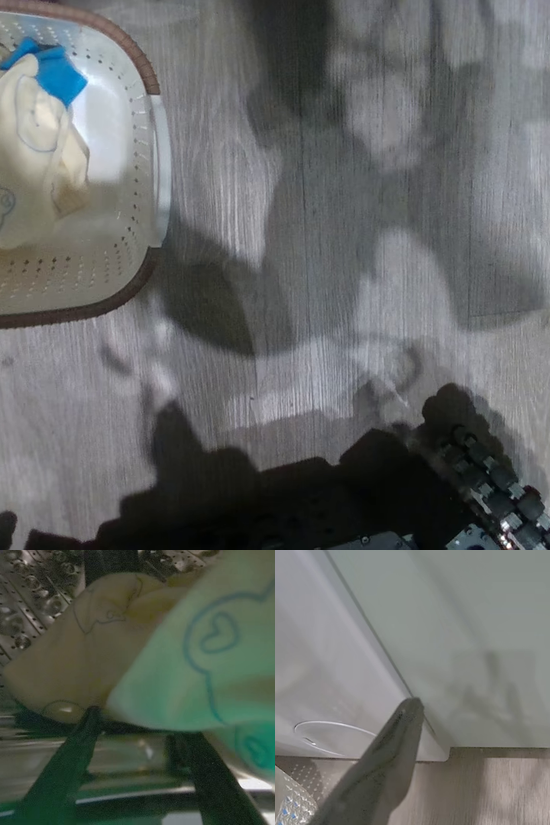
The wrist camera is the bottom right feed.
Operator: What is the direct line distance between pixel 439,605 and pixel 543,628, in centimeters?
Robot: 6.3
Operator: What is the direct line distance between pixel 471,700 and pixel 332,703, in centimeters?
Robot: 13.0
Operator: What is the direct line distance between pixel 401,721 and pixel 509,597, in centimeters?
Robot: 11.0
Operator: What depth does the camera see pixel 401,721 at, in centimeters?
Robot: 9.3
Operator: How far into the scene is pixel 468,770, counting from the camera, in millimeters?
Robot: 432
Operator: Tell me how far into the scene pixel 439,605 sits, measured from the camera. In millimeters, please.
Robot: 188
